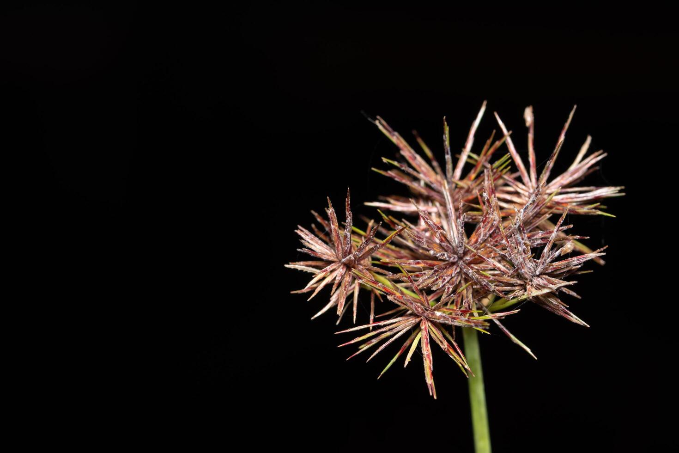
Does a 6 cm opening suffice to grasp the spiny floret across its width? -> yes
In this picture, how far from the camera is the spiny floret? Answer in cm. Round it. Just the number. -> 12
